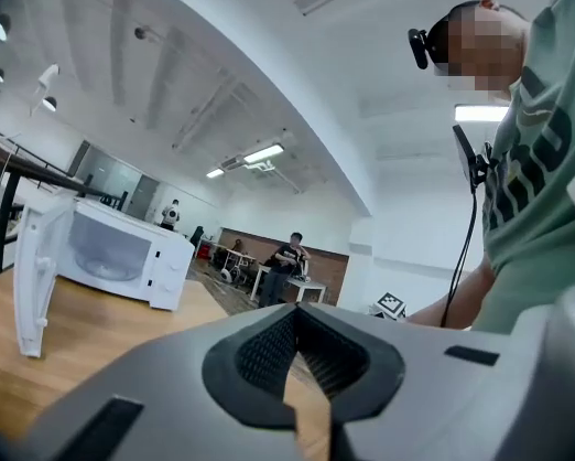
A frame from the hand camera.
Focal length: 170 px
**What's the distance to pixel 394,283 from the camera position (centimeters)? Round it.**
230

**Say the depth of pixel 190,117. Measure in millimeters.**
3131

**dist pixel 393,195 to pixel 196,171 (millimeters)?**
5871

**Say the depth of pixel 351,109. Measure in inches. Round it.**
70

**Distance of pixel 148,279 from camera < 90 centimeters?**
yes

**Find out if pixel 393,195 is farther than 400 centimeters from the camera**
no

